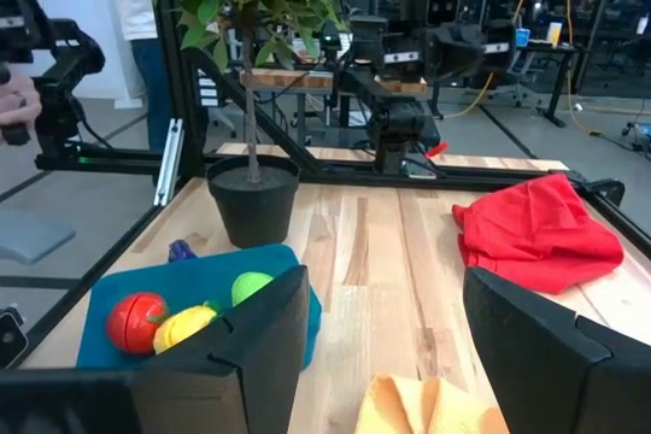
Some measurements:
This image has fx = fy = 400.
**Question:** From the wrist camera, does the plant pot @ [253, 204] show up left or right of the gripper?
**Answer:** left

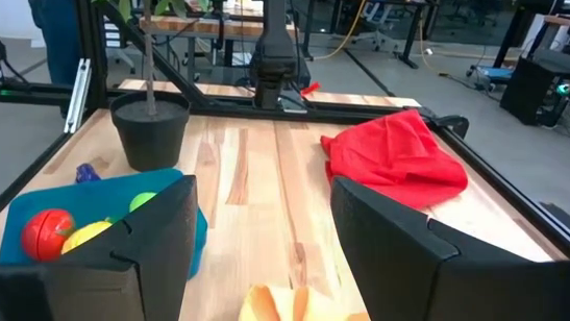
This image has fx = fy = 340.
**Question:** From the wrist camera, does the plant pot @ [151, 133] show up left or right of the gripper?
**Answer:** left

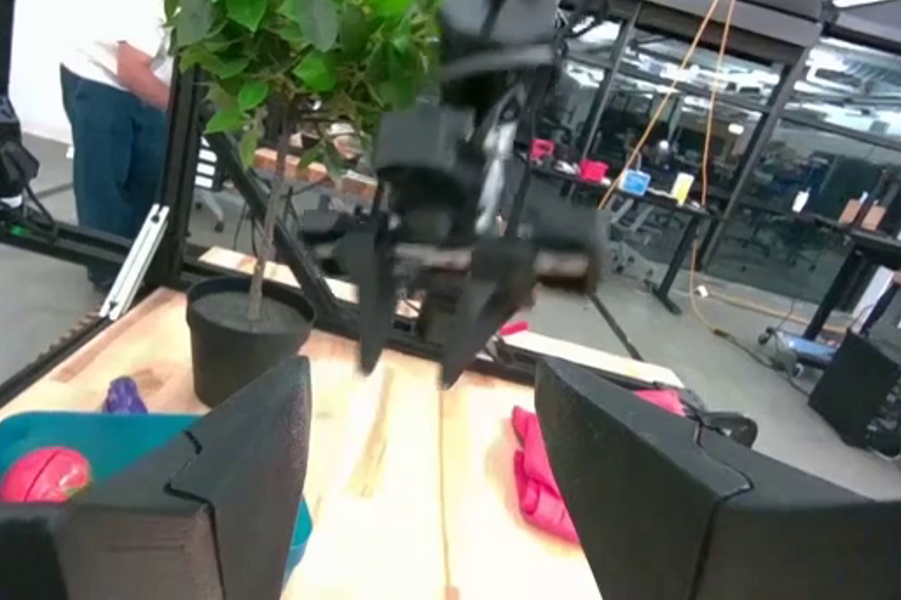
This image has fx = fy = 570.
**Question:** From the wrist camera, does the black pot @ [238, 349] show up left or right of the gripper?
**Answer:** left

